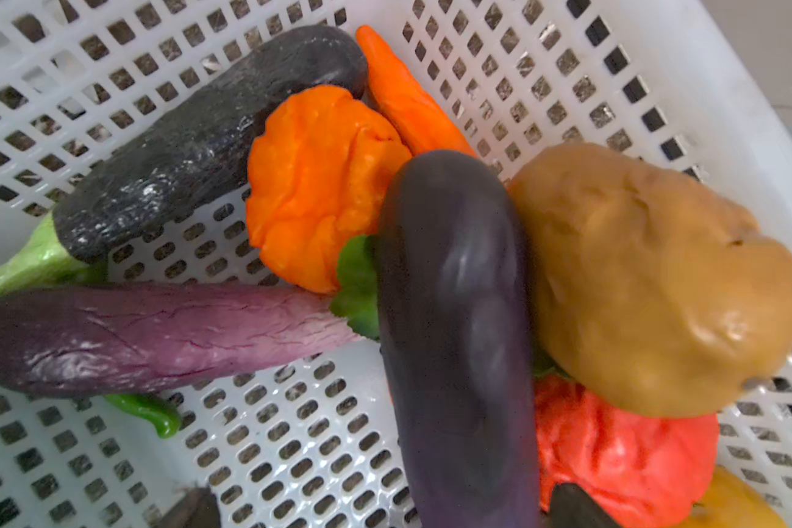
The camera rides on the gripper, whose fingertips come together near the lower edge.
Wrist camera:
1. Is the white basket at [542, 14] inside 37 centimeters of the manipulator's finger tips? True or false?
true
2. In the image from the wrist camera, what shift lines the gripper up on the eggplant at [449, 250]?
right: 1.8 centimeters, up: 4.5 centimeters
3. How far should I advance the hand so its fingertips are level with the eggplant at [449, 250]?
3.5 centimeters
